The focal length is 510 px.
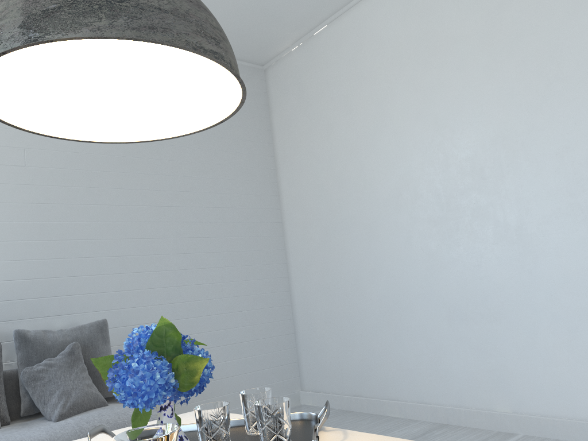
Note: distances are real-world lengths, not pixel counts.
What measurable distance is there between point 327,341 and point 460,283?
1.62 m

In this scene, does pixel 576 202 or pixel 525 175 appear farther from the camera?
pixel 525 175

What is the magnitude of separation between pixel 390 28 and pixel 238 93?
3.46 m

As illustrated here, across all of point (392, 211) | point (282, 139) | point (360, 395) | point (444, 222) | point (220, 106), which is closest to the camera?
point (220, 106)

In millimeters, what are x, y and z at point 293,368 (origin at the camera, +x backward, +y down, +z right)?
(-5268, 1440, -3)

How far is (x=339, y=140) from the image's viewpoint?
481cm

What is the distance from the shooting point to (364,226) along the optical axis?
15.0 feet

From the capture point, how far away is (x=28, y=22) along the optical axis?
36.4 inches

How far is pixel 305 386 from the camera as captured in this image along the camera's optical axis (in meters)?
5.23

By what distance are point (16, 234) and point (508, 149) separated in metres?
3.66

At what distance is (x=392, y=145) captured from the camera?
432 cm

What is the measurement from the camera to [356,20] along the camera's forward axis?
182 inches

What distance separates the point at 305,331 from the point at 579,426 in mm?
2652

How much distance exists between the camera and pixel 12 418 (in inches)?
129

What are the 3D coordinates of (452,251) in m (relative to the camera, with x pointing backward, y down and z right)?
(-3.87, 0.16, 1.21)

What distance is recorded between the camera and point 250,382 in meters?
4.92

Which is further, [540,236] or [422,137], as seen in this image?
[422,137]

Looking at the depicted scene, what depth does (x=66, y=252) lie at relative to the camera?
13.4 feet

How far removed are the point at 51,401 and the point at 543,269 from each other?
3.22 m

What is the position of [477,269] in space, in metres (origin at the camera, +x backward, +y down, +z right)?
(-3.71, 0.29, 1.34)

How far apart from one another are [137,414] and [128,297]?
340 cm

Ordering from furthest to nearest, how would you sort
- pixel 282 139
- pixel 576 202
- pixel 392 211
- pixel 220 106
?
pixel 282 139 → pixel 392 211 → pixel 576 202 → pixel 220 106

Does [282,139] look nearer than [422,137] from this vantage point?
No
